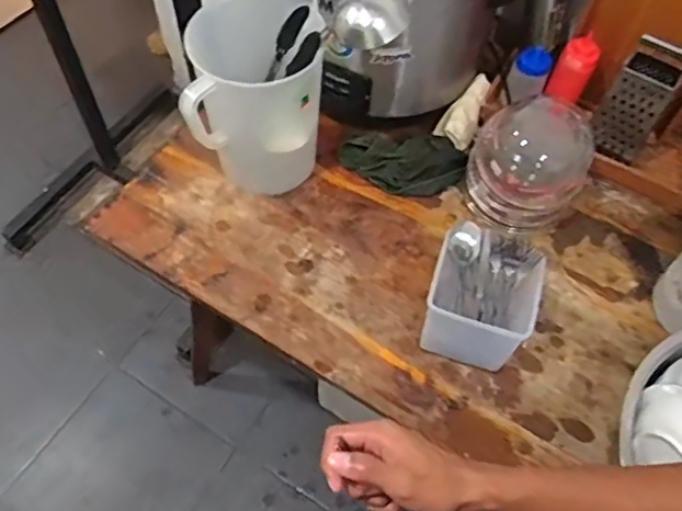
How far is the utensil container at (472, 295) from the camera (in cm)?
89.3
